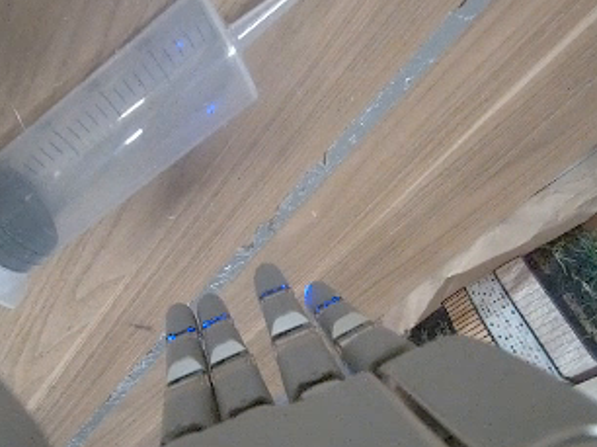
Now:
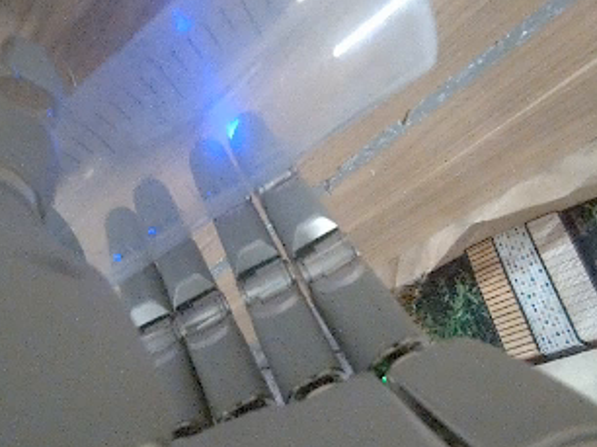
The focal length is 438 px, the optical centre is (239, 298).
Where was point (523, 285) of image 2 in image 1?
[499, 328]
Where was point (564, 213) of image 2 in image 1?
[527, 256]
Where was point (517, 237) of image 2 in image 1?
[488, 283]
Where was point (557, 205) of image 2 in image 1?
[520, 251]
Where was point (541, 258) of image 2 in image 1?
[512, 300]
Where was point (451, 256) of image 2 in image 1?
[430, 310]
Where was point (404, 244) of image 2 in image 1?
[382, 302]
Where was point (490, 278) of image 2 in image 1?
[468, 325]
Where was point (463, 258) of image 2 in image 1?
[441, 310]
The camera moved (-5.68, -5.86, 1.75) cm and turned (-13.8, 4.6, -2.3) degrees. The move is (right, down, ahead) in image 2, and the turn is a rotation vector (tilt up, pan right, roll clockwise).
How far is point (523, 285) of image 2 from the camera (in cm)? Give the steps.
Same point in image 1: (499, 328)
Lens distortion: small
Without the rotation = (499, 328) rotated by (13.8, -4.6, 2.3) degrees = (456, 232)
Parallax in x = 456 - 523 = -67 px
Pixels from centre = 456 - 239 = 217 px
Depth = (focal length · move right - pixels from centre · move ahead) / parallax = (438 · (-5.68) - 217 · 1.75) / (-67) = (-2487.84 - 379.75) / (-67) = -2867.59 / (-67) = 42.8 cm
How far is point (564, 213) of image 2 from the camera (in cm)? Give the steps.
Same point in image 1: (527, 256)
Lens distortion: small, but non-square pixels can throw off triangulation
Depth by eye ≈ 42.4 cm
